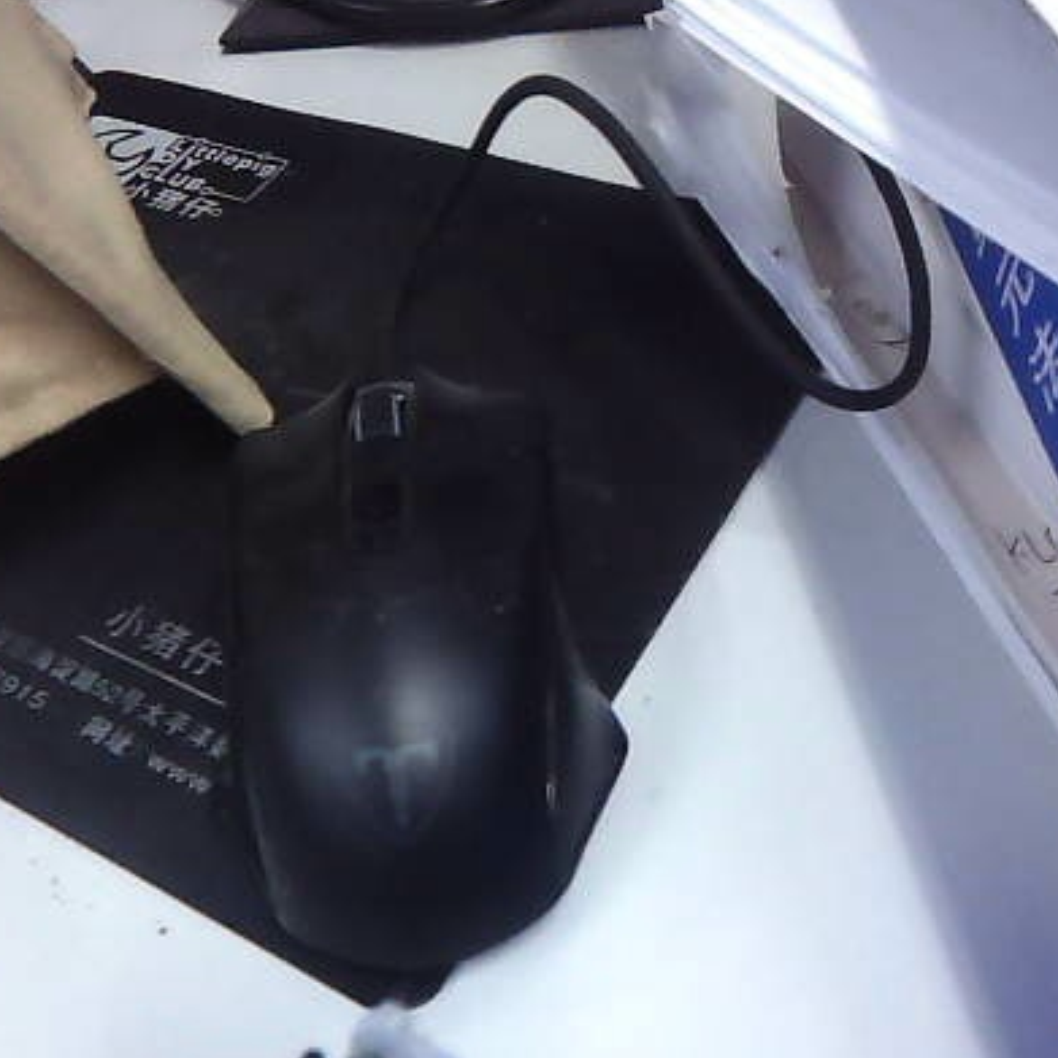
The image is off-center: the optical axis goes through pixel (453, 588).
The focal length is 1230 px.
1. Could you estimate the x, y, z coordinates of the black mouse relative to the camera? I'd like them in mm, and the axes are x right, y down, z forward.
(-8, 13, 185)
